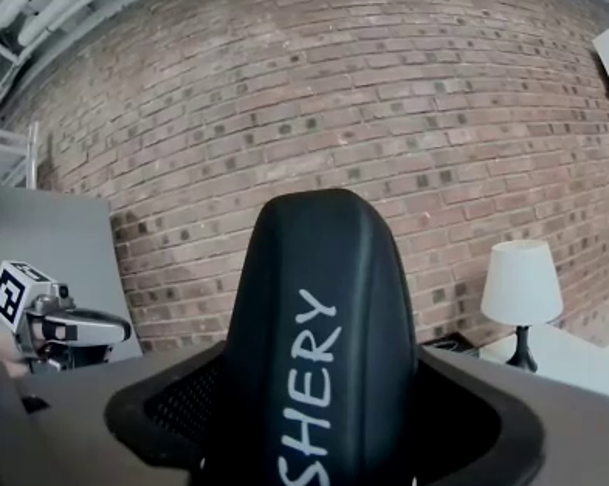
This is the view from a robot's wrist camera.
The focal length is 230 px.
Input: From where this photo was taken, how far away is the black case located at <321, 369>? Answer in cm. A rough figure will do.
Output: Around 7 centimetres
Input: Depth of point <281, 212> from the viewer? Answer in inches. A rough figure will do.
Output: Around 4 inches
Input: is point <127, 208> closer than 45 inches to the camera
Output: Yes
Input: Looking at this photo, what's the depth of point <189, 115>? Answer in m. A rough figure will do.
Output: Around 0.69 metres
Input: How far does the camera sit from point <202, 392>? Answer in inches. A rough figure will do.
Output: Around 3 inches
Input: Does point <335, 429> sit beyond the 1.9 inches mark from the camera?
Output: Yes
